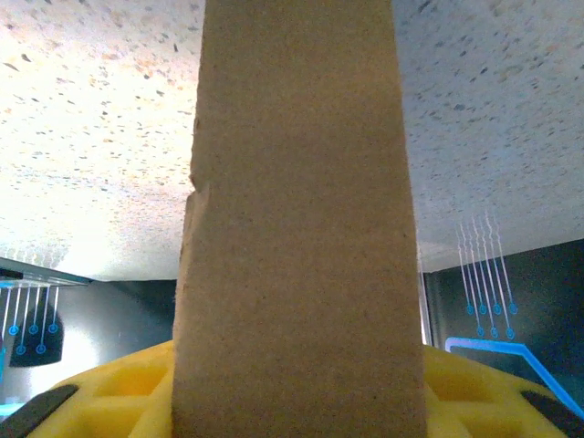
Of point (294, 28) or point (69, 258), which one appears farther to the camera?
point (69, 258)

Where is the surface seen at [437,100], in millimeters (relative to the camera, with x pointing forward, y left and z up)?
(133, -55, 44)

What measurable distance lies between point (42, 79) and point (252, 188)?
9.6 centimetres

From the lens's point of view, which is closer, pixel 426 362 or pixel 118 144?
pixel 426 362

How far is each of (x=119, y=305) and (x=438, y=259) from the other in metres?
0.648

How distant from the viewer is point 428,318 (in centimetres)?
81.8

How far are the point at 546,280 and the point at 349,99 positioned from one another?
578 millimetres

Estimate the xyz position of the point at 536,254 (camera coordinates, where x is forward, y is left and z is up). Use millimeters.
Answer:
(520, -361, -53)

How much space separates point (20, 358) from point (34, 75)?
82.1 cm

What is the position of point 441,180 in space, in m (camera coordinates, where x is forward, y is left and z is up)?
(0.218, -0.092, 0.024)

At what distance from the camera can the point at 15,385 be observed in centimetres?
69.8

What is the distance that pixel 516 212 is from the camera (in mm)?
300

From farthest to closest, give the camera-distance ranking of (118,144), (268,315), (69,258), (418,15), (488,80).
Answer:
(69,258) → (118,144) → (488,80) → (418,15) → (268,315)

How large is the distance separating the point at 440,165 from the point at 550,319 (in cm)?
45.1

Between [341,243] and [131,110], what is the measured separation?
10.9 centimetres

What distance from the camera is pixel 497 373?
0.068 metres

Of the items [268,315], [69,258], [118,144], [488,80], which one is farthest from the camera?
[69,258]

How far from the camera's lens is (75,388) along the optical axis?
0.062 meters

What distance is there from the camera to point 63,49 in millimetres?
100

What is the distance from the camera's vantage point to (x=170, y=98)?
4.91 inches

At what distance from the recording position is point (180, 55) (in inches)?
4.10

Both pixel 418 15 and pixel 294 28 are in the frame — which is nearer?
pixel 294 28

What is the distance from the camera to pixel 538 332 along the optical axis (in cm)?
51.8
